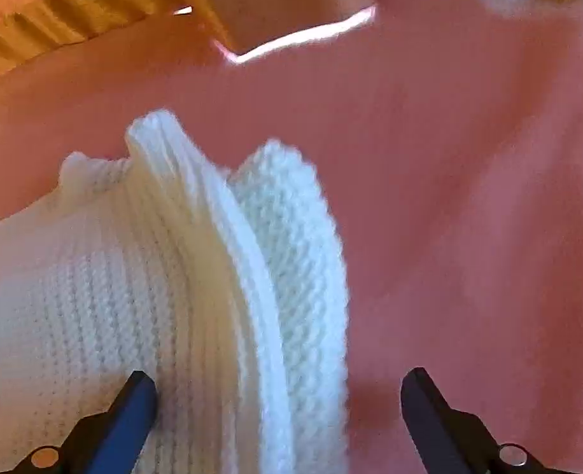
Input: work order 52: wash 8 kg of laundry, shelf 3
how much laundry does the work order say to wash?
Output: 8 kg
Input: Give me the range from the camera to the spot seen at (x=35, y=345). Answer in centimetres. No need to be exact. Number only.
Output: 14
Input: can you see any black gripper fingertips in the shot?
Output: yes, there are black fingertips along the bottom edge.
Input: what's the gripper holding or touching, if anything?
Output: maybe the white knit cloth, it's hard to tell
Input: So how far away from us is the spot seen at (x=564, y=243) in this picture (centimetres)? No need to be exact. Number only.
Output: 12
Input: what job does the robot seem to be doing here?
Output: it seems to be handling or folding a piece of fabric.
